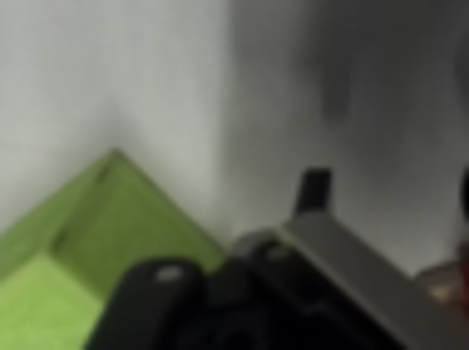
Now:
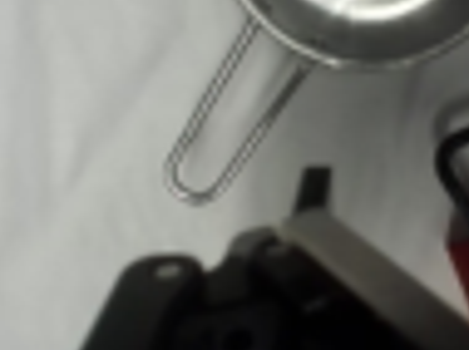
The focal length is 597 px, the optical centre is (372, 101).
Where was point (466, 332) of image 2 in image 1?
on the gripper
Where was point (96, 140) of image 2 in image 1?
out of view
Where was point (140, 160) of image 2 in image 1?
out of view
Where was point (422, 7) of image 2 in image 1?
out of view
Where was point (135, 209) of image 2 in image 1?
out of view
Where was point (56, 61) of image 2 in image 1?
out of view
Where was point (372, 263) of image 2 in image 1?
on the gripper
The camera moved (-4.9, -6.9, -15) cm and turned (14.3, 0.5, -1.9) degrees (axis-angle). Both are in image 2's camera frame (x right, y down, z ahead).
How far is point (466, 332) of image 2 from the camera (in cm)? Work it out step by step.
Match in image 1: it moves with the camera, so can't triangulate
Depth by eye: about 8.1 cm
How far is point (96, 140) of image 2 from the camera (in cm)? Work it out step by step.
Match in image 1: out of view, so can't triangulate
Depth by eye: about 30.4 cm
